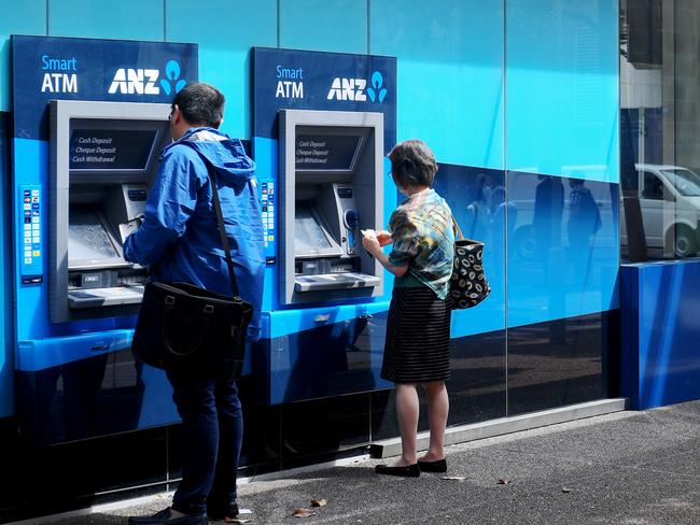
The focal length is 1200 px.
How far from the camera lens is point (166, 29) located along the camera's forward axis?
213 inches

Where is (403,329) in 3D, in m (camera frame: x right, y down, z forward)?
(0.26, 0.32, 5.77)

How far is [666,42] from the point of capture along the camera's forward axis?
26.1 feet

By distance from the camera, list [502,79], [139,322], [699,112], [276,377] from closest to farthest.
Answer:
1. [139,322]
2. [276,377]
3. [502,79]
4. [699,112]

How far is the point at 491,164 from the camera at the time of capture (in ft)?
22.7

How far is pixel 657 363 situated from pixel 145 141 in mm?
3982

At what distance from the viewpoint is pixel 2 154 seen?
4.86 meters

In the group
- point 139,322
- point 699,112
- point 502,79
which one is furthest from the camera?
point 699,112

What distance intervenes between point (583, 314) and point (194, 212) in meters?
3.53

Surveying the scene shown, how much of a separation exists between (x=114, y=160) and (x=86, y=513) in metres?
1.53

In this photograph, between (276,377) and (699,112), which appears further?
(699,112)

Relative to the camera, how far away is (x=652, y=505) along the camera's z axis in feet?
17.8

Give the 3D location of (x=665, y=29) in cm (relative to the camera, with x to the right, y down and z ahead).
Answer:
(209, -154, 796)

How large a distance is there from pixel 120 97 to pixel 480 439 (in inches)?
117

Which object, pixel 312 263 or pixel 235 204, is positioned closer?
pixel 235 204

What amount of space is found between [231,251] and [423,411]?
2221 millimetres

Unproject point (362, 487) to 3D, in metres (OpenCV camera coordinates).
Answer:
(0.06, 1.07, 5.72)

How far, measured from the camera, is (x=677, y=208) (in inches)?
323

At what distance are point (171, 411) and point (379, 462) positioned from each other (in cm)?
141

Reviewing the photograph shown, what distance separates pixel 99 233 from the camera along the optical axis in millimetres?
5191

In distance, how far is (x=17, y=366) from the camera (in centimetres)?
493

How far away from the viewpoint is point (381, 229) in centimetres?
612

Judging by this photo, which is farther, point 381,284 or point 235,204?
point 381,284
